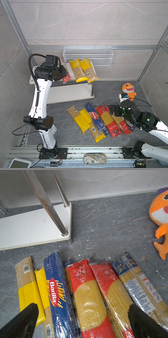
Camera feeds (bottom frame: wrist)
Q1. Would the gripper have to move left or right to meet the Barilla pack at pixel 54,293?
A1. left

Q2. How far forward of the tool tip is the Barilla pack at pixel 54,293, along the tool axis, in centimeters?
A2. 14.8

